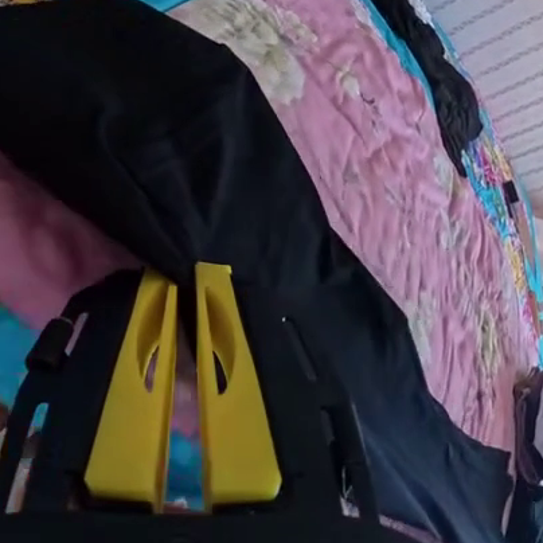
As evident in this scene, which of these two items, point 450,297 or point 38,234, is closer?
point 38,234

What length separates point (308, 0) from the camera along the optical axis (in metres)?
0.619

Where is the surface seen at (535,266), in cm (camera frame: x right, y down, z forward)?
(149.1, -1.3, 189.5)

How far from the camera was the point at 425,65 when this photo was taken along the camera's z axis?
3.442ft

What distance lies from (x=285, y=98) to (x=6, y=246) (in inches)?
14.16

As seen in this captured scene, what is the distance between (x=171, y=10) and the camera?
0.352 metres

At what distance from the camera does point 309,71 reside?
51.9 centimetres

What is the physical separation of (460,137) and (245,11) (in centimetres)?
91.9

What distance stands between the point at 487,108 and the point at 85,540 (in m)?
2.573

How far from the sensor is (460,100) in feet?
3.767

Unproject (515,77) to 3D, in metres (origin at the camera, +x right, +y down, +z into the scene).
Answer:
(1.463, -1.074, 1.819)

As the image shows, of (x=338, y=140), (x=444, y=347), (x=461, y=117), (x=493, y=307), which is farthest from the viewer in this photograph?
(x=461, y=117)

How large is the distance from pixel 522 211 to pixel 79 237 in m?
2.274

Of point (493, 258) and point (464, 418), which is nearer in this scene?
point (464, 418)

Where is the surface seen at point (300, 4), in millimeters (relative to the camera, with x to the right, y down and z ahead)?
(72, -475, 588)

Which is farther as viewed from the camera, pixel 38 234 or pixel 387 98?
pixel 387 98

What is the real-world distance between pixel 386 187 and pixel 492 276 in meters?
0.627

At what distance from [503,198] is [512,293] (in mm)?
562

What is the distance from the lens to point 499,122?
6.747 ft

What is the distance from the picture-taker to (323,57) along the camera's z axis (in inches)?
22.35

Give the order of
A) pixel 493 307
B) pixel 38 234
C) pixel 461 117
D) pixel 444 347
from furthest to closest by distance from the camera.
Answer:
pixel 461 117 → pixel 493 307 → pixel 444 347 → pixel 38 234

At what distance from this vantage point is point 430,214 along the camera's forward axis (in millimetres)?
729

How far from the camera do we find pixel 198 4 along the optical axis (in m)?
0.387
